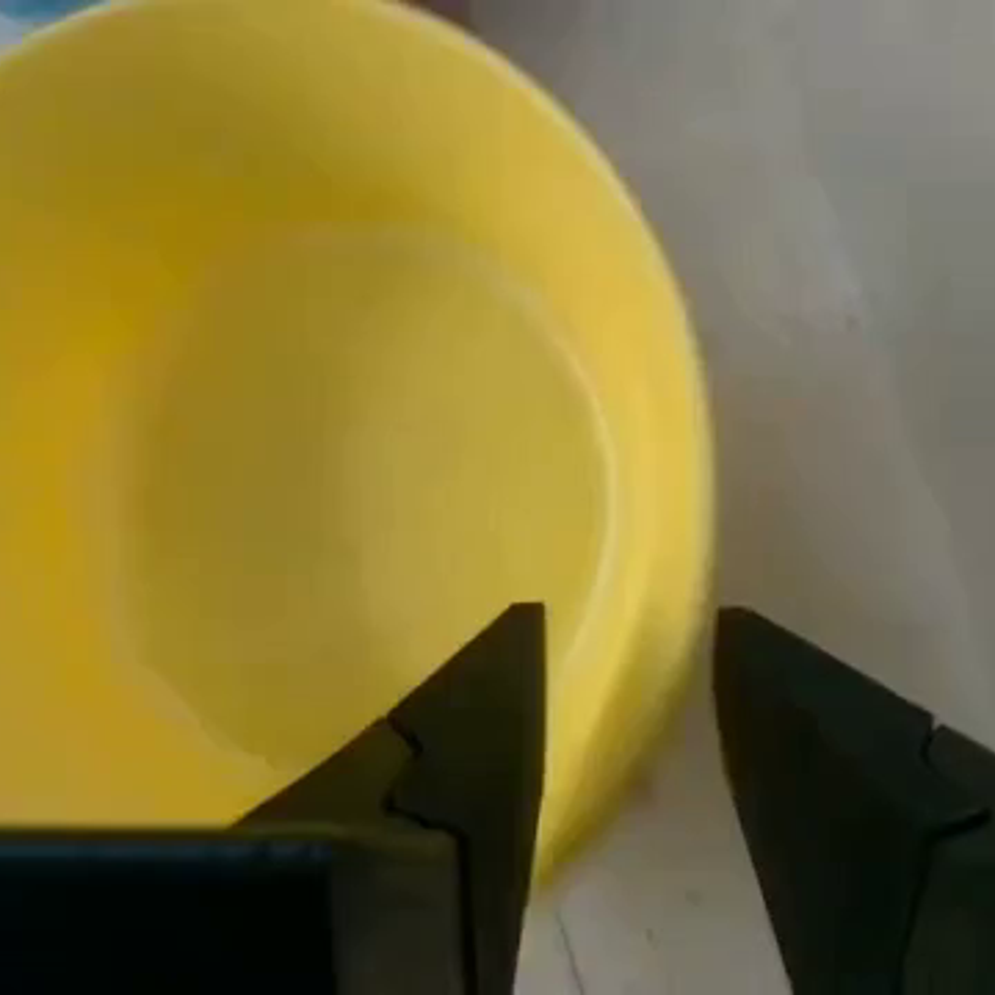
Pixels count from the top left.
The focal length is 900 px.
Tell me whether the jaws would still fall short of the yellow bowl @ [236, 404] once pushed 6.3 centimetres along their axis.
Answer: no
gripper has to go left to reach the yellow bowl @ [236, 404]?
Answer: yes
